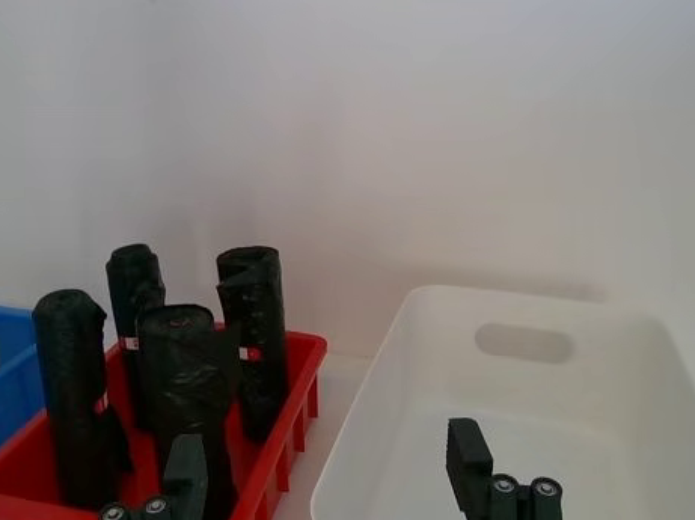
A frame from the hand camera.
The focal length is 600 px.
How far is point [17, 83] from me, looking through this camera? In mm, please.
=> The depth is 594 mm.
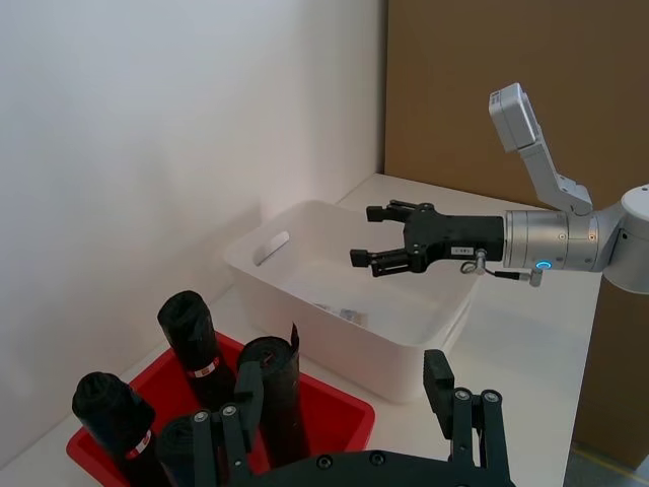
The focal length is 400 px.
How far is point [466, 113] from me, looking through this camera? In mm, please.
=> The depth is 801 mm.
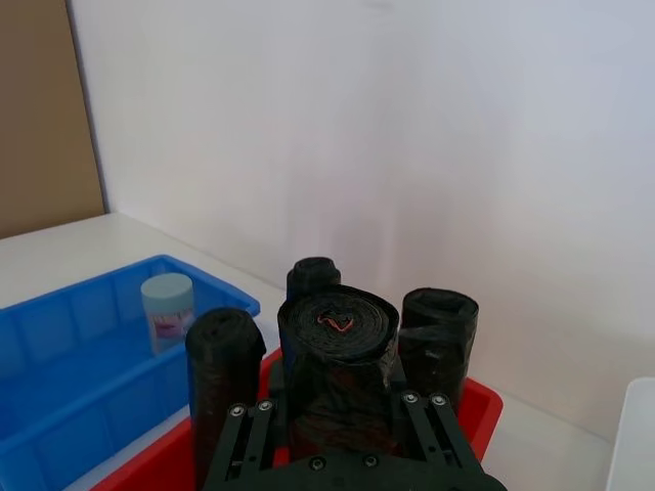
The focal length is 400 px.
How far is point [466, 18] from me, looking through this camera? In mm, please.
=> The depth is 327 mm.
